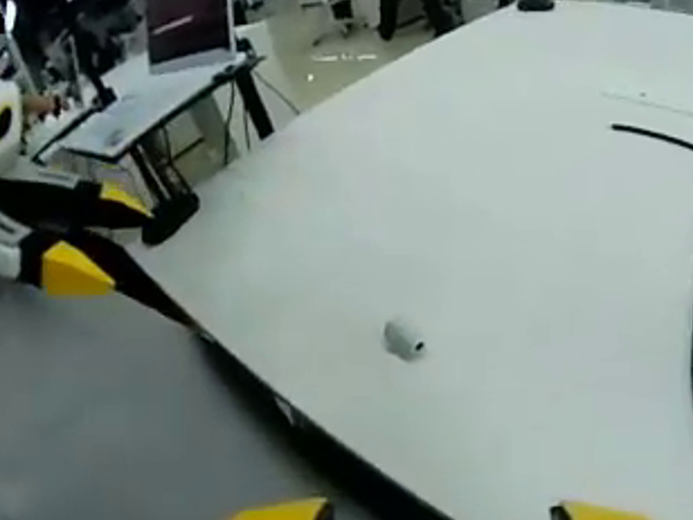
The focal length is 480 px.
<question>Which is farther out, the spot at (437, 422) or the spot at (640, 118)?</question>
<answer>The spot at (640, 118), I'd say.</answer>
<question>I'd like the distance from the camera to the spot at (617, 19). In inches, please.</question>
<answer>33.0 inches or so.</answer>
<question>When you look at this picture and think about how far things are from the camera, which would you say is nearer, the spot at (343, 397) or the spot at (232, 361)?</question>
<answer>Going with the spot at (343, 397).</answer>
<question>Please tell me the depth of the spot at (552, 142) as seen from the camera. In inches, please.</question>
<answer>I'd estimate 19.9 inches.</answer>
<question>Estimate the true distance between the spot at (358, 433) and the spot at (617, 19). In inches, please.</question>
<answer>Approximately 40.5 inches.</answer>
